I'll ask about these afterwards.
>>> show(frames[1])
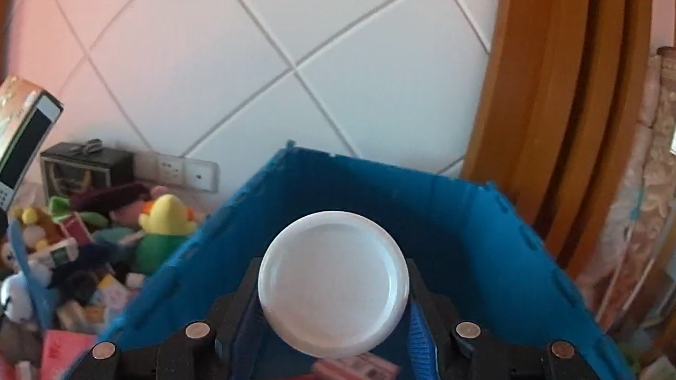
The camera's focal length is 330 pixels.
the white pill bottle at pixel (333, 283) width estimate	1.9 inches
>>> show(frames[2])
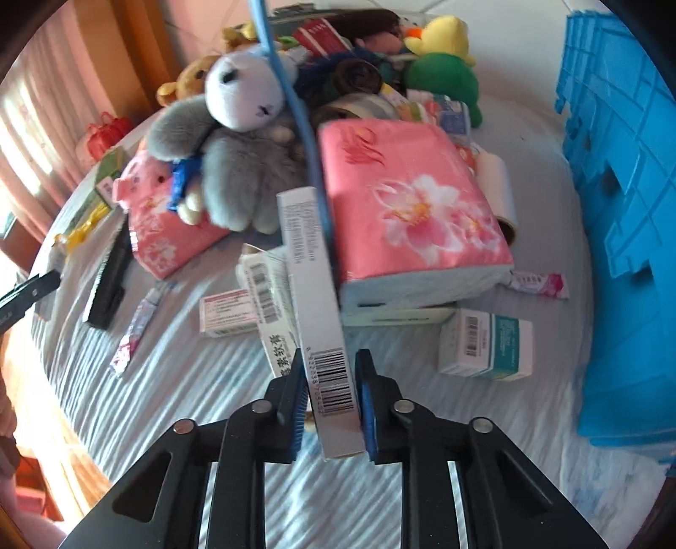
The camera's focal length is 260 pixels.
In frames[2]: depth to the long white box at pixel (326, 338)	4.0 inches
